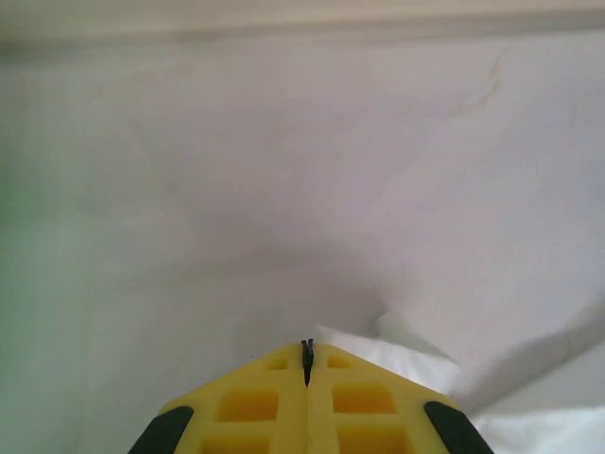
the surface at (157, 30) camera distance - 10.8 in
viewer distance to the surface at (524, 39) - 12.4 in
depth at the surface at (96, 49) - 10.5 in
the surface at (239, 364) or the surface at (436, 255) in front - the surface at (239, 364)
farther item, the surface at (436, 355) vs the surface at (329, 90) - the surface at (329, 90)
